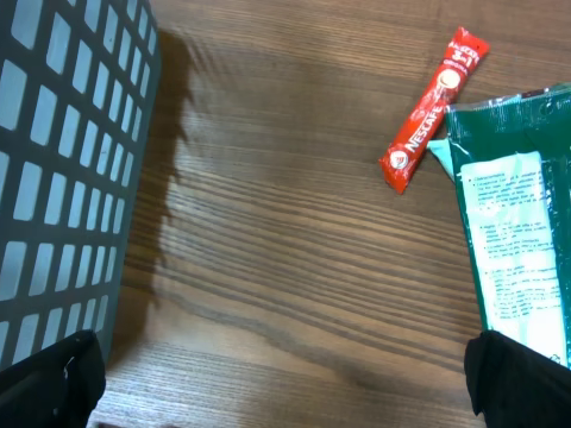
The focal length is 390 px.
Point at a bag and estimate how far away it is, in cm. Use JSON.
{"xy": [557, 148], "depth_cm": 27.8}
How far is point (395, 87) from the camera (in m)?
0.345
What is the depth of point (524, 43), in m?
0.344
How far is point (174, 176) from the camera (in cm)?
34.5
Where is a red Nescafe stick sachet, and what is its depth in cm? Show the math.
Pixel: (468, 48)
Endpoints: (388, 181), (474, 37)
Size in the image = sqrt((474 - 388)**2 + (181 - 37)**2) = 168 px
True size ~ 15.0 cm
Distance from the camera = focal length * true size / size in the image = 390 * 15.0 / 168 = 34.8 cm
